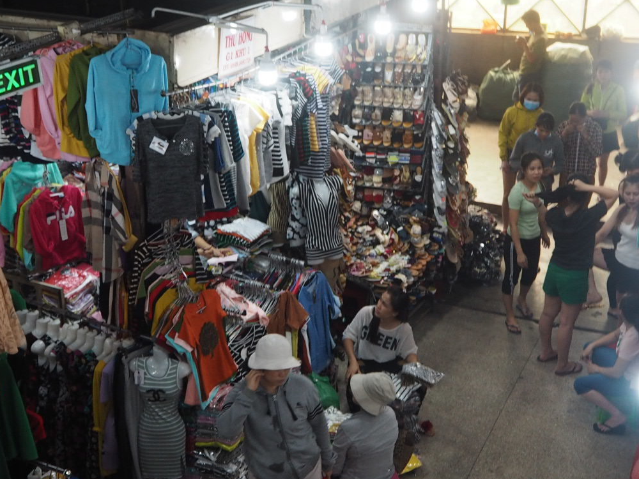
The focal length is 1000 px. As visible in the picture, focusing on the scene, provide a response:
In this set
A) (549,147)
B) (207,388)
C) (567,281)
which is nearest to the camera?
(207,388)

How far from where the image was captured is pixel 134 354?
5.94m

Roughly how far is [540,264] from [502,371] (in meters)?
2.38

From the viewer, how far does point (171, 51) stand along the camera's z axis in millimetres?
6564

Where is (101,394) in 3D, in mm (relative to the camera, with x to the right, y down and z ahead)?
(-1295, 924, 5958)

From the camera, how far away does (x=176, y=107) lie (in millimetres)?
6672

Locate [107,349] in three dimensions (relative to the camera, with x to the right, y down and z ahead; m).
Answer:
(-1.26, 0.65, 5.96)

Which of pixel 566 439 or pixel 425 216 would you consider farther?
pixel 425 216

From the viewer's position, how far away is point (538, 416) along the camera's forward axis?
7423mm

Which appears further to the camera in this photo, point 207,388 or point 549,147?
point 549,147

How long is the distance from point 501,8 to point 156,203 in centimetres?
1013

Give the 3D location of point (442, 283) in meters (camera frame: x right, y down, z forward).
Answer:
(1.17, 0.42, 9.42)

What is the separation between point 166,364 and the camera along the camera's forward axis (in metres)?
5.87

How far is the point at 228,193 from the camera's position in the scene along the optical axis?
6799mm

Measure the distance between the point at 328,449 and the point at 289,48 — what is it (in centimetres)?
406

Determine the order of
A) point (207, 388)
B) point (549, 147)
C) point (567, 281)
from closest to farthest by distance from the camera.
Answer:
point (207, 388), point (567, 281), point (549, 147)

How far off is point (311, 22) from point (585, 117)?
2.93 meters

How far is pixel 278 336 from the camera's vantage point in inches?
194

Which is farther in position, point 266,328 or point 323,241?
point 323,241

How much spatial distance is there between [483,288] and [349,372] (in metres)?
3.68

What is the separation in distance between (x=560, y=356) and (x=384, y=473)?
9.67 ft

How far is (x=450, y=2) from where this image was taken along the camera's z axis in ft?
51.4

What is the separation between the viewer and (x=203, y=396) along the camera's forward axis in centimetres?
622
